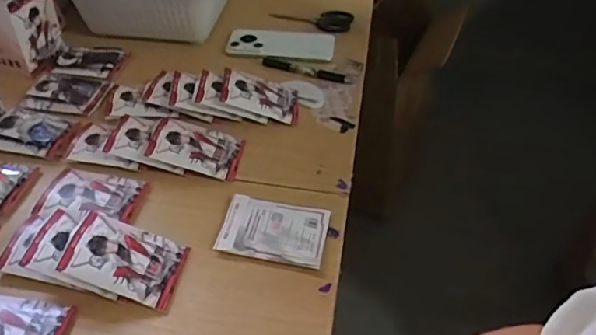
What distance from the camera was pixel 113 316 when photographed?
0.459m

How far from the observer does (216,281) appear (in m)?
0.491

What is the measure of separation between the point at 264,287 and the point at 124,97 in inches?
13.48

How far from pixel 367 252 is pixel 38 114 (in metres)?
1.144

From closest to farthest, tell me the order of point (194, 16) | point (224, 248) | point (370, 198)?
1. point (224, 248)
2. point (194, 16)
3. point (370, 198)

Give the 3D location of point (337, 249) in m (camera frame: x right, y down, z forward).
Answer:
(0.038, 0.081, 0.530)

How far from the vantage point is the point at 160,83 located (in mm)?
678

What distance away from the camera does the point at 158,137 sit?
1.950 ft

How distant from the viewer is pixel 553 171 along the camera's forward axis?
1.804 meters

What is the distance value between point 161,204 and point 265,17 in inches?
18.69

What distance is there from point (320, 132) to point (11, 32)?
1.447 feet

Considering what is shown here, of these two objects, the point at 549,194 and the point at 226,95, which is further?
the point at 549,194

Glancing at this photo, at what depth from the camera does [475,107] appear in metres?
1.670

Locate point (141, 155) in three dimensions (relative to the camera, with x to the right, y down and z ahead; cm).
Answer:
(-17.7, -1.4, 58.5)

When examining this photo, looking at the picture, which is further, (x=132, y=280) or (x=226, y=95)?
(x=226, y=95)

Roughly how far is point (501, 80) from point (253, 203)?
130.7 cm

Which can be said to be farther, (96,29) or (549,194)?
(549,194)

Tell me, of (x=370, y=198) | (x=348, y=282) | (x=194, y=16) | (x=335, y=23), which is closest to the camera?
(x=194, y=16)

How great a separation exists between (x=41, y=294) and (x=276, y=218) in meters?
0.231

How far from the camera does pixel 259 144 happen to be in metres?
0.640

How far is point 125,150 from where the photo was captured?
586 millimetres

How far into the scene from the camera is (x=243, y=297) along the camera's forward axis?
479mm

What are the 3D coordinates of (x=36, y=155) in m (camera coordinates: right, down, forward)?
(-0.308, -0.014, 0.603)
